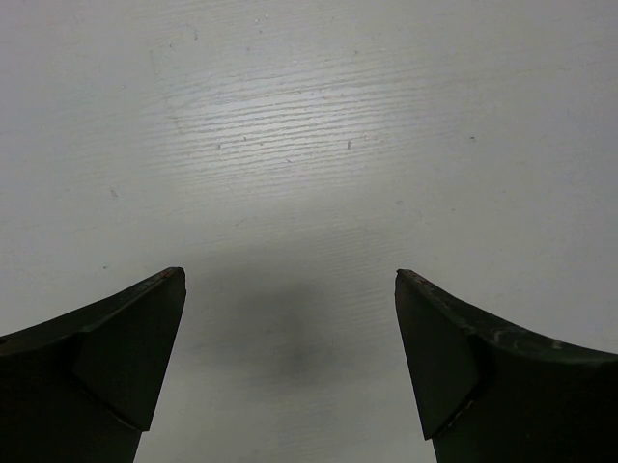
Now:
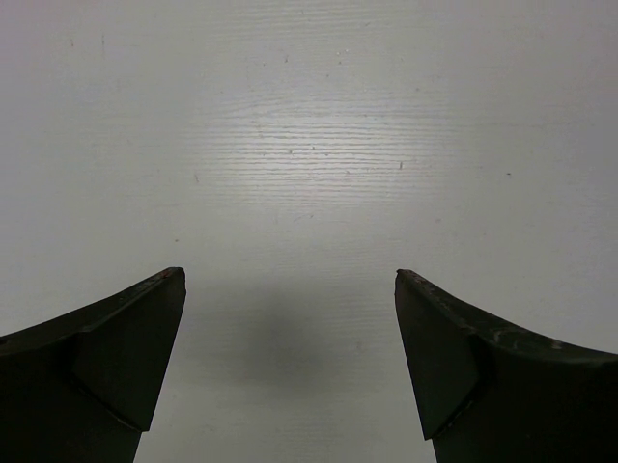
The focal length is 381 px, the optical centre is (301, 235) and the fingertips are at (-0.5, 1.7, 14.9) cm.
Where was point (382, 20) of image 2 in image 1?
out of view
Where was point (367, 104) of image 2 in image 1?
[300, 78]
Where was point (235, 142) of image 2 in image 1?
[153, 144]
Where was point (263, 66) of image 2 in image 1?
[169, 47]
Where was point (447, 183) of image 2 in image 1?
[404, 158]
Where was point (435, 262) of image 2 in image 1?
[403, 247]
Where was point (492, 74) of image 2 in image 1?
[440, 23]
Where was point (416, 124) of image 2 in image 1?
[361, 94]
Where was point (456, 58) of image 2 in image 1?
[396, 9]
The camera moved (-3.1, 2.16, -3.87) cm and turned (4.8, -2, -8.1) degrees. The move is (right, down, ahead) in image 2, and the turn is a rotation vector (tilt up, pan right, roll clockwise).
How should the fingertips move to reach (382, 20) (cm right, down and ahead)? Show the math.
In image 1: out of view, so can't triangulate
Estimated depth ≈ 30.2 cm
Right of the camera ≈ 6.5 cm
Down from the camera ≈ -17.2 cm
From the fingertips = (right, down, depth) − fingertips = (6.5, -17.2, 30.2) − (-0.5, 1.7, 14.9) = (7.0, -18.9, 15.3) cm
Between the fingers? no
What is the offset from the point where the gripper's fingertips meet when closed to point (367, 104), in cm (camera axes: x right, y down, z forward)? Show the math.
In image 1: (300, 78)
Lens distortion: small
With the camera's turn undone = (300, 78) rotated by (-4.8, 2, 8.1) degrees = (332, 116)
Parallax in x = 332 − 367 = -35 px
Pixels from centre = 332 − 301 = 31 px
Depth = (focal length × move right − pixels from centre × move ahead) ÷ parallax = (381 × (-3.1) − 31 × (-3.87)) ÷ (-35) = (-1181.1 − (-119.97)) ÷ (-35) = -1061.13 ÷ (-35) = 30.3 cm
Right of the camera = (x − centre x) × depth ÷ focal length = (367 − 301) × 30.3 ÷ 381 = 5.2 cm
Down from the camera = (y − centre y) × depth ÷ focal length = (104 − 235) × 30.3 ÷ 381 = -10.4 cm
From the fingertips = (right, down, depth) − fingertips = (5.2, -10.4, 30.3) − (-0.5, 1.7, 14.9) = (5.7, -12.1, 15.4) cm
Between the fingers? no
